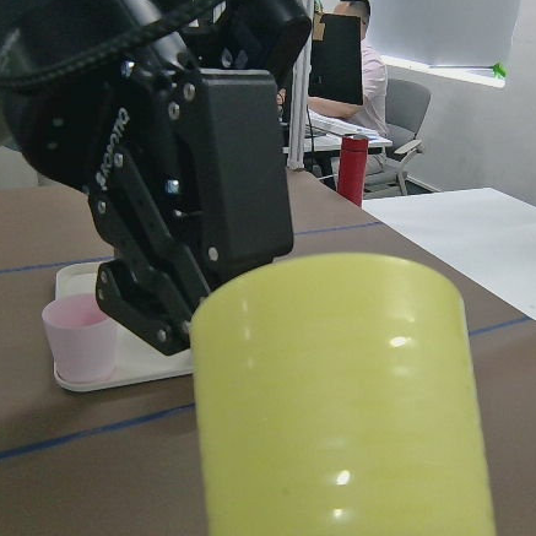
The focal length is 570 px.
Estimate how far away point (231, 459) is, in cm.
12.9
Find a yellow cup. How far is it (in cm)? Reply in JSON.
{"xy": [339, 410], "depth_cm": 12.3}
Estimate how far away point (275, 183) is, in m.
0.192
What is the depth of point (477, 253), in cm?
131.9
